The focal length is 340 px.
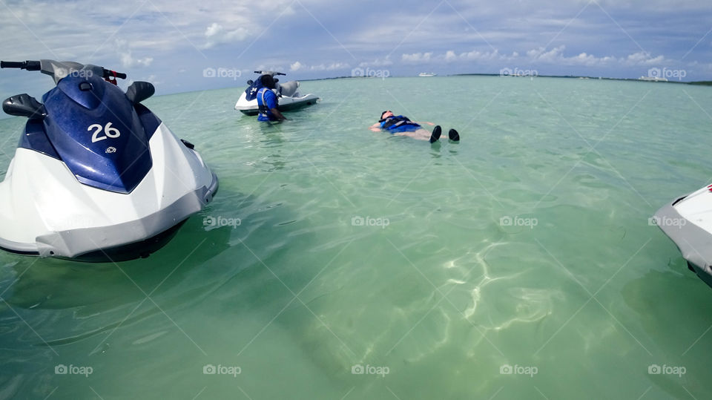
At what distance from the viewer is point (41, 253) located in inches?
115

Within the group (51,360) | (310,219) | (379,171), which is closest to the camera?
(51,360)

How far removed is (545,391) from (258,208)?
4.06 metres

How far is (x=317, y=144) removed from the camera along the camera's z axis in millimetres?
9180

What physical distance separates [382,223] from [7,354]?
3715 millimetres

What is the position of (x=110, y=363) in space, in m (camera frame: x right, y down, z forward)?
(-1.84, 1.23, 2.59)

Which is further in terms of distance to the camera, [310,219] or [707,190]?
[310,219]

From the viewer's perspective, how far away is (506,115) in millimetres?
14008

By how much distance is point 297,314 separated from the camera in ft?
10.0

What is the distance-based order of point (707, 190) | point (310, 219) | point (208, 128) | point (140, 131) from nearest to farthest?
1. point (707, 190)
2. point (140, 131)
3. point (310, 219)
4. point (208, 128)

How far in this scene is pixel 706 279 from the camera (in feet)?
8.71

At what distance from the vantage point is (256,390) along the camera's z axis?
2.38 meters

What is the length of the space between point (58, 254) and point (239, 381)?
1.95m

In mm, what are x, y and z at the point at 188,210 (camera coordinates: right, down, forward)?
(-1697, 105, 3490)

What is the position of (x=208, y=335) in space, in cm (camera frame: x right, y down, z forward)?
(-121, 111, 284)

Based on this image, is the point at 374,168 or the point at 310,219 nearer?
the point at 310,219

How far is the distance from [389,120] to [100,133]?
7.68m

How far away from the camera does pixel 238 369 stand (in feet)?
8.34

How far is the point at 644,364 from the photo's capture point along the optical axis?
2502 millimetres

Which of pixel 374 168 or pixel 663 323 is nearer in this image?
pixel 663 323

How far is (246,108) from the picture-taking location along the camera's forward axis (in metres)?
14.1

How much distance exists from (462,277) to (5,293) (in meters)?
4.50

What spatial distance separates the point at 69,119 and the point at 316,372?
11.4ft
